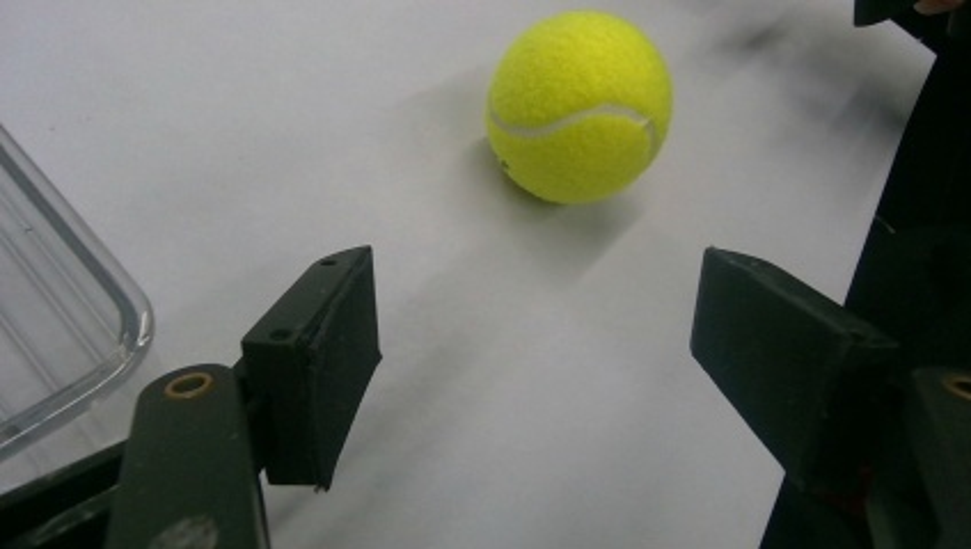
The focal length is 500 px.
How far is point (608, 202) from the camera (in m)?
0.21
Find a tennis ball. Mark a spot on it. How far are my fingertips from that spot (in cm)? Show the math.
Where the fingertips would meet: pixel (530, 303), depth ≈ 11.2 cm
Tennis ball: pixel (578, 113), depth ≈ 15.1 cm
Ahead = object depth − fingertip depth = 15.1 − 11.2 = 3.9 cm
Right of the fingertips ≈ 1.8 cm
Down from the fingertips ≈ -5.6 cm
Total distance = √(ahead² + right² + down²) = √(3.9² + 1.8² + (-5.6)²) = 7.1 cm
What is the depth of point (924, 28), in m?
0.43
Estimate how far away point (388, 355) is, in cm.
14.9
